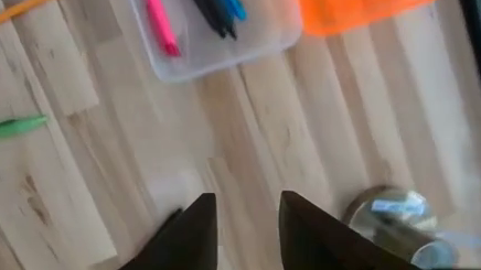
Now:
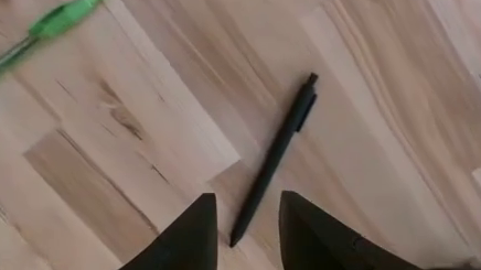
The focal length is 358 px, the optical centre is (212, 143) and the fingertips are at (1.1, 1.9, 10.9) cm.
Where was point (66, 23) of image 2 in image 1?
[13, 131]
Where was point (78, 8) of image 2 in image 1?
[25, 124]
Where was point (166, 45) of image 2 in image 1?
[82, 163]
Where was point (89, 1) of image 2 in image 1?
[35, 122]
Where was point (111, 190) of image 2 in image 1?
[9, 254]
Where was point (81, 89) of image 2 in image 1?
[10, 178]
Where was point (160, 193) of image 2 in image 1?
[51, 268]
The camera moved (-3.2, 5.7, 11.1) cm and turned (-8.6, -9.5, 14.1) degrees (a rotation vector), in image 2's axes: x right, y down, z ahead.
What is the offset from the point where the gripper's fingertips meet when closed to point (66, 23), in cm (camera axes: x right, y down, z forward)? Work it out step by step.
Match in image 1: (13, 131)
Lens distortion: small
Without the rotation = (13, 131) rotated by (8.6, 9.5, -14.1) degrees = (80, 119)
Parallax in y = 119 - 23 = 96 px
Pixels from centre = 119 - 143 = -24 px
Depth = (focal length · move down - pixels from centre · move ahead) / parallax = (358 · 5.7 - (-24) · 11.1) / 96 = (2040.6 - (-266.4)) / 96 = 2307 / 96 = 24.0 cm
Right of the camera = (x - centre x) · depth / focal length = (66 - 212) · 24.0 / 358 = -9.8 cm
Down from the camera = (y - centre y) · depth / focal length = (23 - 143) · 24.0 / 358 = -8.0 cm
From the fingertips = (right, down, depth) - fingertips = (-9.8, -8.0, 24.0) - (1.1, 1.9, 10.9) = (-10.9, -9.9, 13.1) cm
Would the fingertips close on that exact spot? no
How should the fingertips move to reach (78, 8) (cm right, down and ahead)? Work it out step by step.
Match in image 1: (25, 124)
Lens distortion: small
Without the rotation = (25, 124) rotated by (8.6, 9.5, -14.1) degrees = (88, 110)
Parallax in y = 110 - 8 = 102 px
Pixels from centre = 110 - 143 = -33 px
Depth = (focal length · move down - pixels from centre · move ahead) / parallax = (358 · 5.7 - (-33) · 11.1) / 102 = (2040.6 - (-366.3)) / 102 = 2406.9 / 102 = 23.6 cm
Right of the camera = (x - centre x) · depth / focal length = (78 - 212) · 23.6 / 358 = -8.8 cm
Down from the camera = (y - centre y) · depth / focal length = (8 - 143) · 23.6 / 358 = -8.9 cm
From the fingertips = (right, down, depth) - fingertips = (-8.8, -8.9, 23.6) - (1.1, 1.9, 10.9) = (-9.9, -10.8, 12.7) cm
Would the fingertips close on that exact spot? no
